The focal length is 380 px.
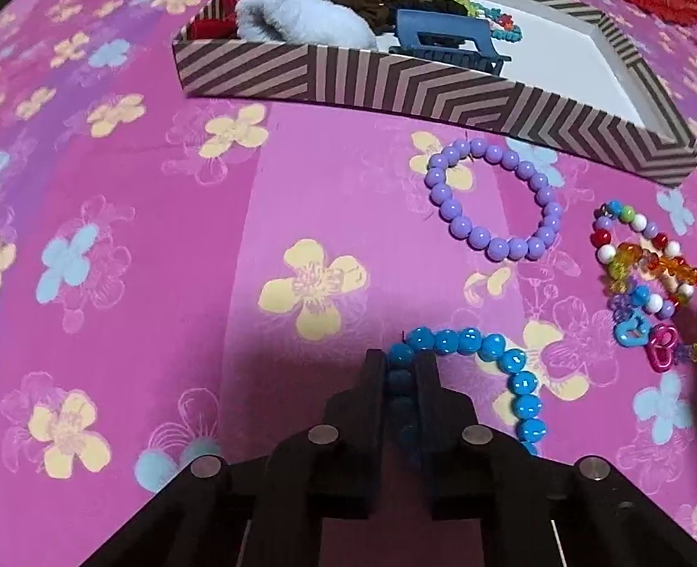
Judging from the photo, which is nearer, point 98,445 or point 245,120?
point 98,445

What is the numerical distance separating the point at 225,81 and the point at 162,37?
124 mm

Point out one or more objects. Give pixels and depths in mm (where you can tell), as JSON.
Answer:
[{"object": "blue hair clip", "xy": [445, 37], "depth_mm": 194}, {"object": "purple bead bracelet", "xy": [494, 201]}, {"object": "striped box", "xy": [433, 90], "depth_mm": 167}, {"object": "pink flowered bedspread", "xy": [155, 220], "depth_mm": 154}, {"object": "blue bead bracelet", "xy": [501, 362]}]

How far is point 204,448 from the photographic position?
116 mm

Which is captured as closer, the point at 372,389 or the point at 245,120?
the point at 372,389

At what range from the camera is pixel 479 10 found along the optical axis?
0.261m

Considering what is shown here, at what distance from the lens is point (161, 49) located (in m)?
0.218

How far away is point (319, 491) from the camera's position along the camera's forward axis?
0.066 meters

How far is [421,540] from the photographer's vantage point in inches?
4.13

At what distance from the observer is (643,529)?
0.040 m

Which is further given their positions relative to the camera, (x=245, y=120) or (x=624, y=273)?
(x=245, y=120)

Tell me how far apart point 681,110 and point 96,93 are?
0.520 m

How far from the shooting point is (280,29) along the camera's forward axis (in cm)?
16.8

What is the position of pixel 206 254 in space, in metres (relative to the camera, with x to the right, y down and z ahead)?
(-0.059, -0.011, 0.148)

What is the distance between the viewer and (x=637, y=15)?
39.0cm

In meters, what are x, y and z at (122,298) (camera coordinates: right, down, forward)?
(-0.095, 0.007, 0.138)

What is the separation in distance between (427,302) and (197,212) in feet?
0.345

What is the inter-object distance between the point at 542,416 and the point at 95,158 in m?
0.250
